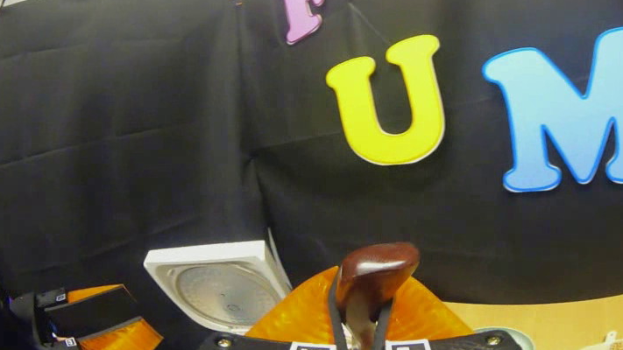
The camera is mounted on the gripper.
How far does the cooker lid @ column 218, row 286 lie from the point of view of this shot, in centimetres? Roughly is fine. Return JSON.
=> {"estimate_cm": 42}
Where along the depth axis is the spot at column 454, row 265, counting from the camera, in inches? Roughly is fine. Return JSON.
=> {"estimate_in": 22}
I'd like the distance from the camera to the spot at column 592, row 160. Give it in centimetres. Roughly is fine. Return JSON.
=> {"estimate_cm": 29}
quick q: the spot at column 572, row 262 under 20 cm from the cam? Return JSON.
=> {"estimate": false}
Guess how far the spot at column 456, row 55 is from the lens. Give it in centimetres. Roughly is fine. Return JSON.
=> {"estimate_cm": 45}
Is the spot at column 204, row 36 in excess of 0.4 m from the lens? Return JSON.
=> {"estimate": true}
